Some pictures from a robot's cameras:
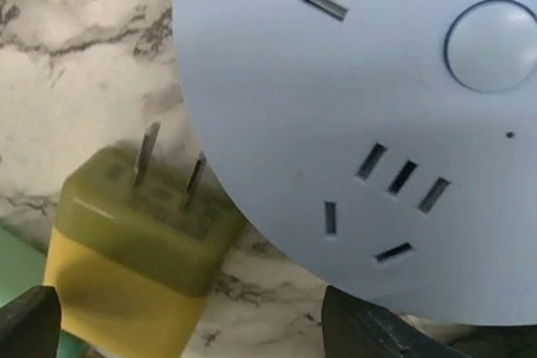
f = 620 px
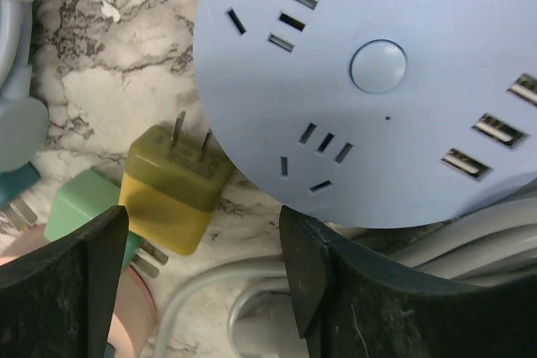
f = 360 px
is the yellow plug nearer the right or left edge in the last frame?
left

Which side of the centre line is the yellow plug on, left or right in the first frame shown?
left

